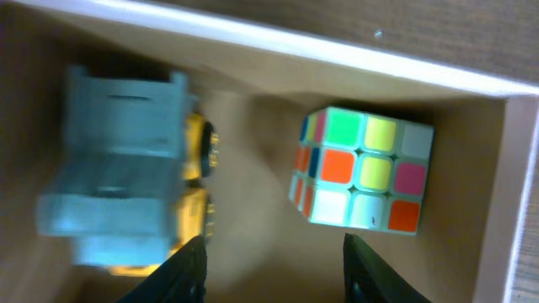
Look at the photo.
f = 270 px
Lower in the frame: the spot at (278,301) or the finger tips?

the spot at (278,301)

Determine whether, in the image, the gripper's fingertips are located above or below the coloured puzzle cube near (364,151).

below

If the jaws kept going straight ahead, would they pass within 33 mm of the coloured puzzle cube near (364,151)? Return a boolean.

false

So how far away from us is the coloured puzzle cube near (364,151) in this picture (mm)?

approximately 132 mm

